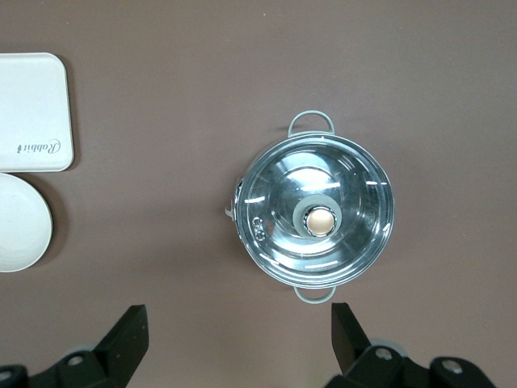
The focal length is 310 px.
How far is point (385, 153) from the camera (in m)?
0.589
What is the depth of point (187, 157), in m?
0.603
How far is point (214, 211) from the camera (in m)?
0.616
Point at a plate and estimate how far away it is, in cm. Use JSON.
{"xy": [20, 222], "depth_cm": 63.0}
